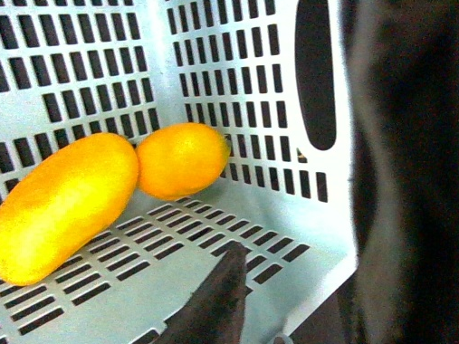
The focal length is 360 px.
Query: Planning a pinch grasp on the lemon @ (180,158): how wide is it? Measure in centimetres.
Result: 7.9 cm.
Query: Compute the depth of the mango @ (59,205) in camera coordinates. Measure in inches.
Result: 9.5 in.
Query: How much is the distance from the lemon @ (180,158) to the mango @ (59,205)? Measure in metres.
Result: 0.095 m.
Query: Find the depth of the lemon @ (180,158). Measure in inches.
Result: 11.7 in.
